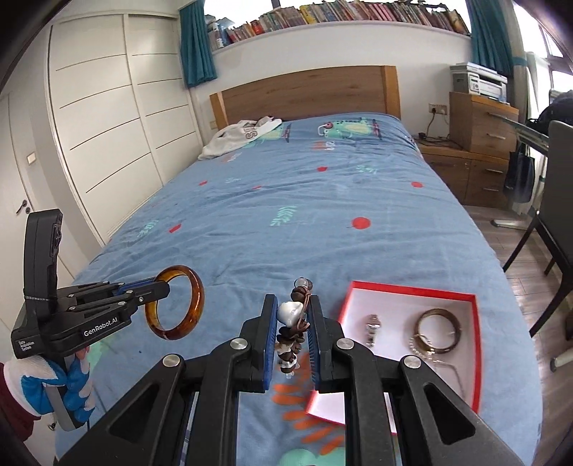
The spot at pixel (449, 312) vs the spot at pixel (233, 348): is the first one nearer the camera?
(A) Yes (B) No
(B) No
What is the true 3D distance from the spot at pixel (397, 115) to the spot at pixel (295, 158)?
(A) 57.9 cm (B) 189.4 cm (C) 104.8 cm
(C) 104.8 cm
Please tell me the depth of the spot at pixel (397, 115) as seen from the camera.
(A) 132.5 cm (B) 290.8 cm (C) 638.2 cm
(A) 132.5 cm
